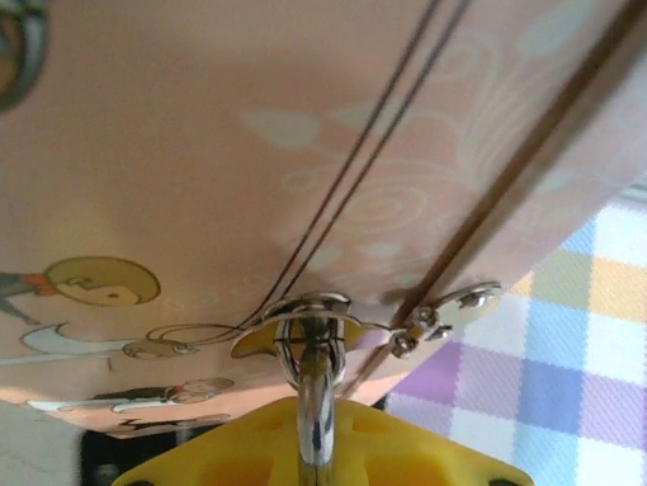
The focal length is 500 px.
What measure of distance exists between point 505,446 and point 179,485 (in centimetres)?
70.8

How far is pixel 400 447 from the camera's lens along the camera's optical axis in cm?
7.2

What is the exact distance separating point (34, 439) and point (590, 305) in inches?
28.66

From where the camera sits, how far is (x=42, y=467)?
0.26 meters

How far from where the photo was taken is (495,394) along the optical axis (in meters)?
0.69

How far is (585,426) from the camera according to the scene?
0.68 meters

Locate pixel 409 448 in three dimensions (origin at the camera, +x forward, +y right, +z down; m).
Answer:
(0.071, 0.012, 0.029)

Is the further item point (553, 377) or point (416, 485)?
point (553, 377)

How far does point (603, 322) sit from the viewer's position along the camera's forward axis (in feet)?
2.39

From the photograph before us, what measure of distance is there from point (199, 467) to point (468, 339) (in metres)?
0.69

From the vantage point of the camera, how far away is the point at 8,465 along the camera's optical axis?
22.1 centimetres

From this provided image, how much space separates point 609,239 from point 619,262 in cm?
3.7

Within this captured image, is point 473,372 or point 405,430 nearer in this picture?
point 405,430

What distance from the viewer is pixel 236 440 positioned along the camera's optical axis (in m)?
0.07

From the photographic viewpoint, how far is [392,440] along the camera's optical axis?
0.240 feet

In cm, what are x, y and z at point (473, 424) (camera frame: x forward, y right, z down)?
(67.9, 20.4, 24.6)

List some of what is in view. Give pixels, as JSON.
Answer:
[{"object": "padlock", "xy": [315, 405]}, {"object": "pink tin", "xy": [234, 123]}]
